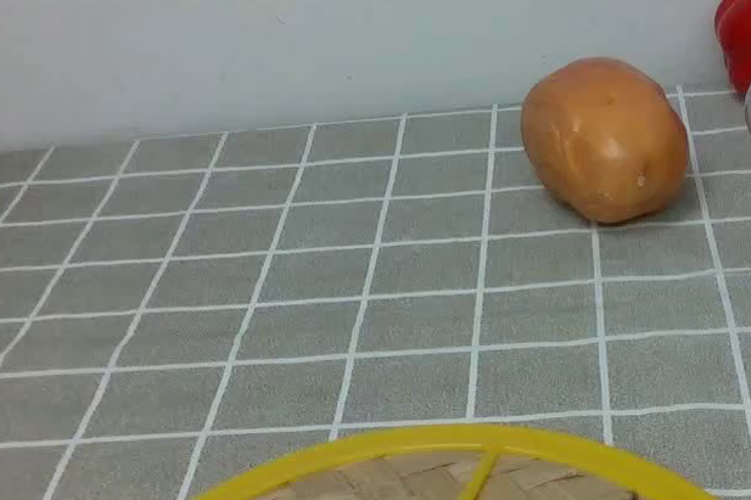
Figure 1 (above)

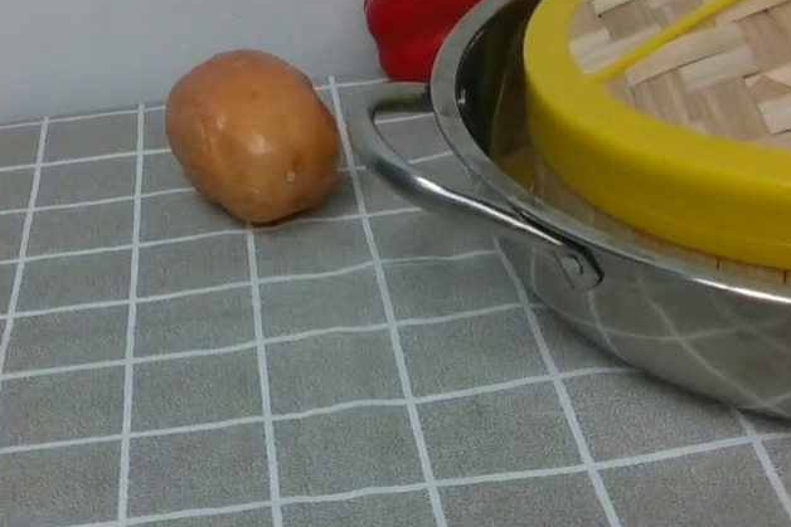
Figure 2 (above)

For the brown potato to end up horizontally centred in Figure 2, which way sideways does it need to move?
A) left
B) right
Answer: B) right
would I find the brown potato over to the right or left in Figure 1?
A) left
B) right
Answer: B) right
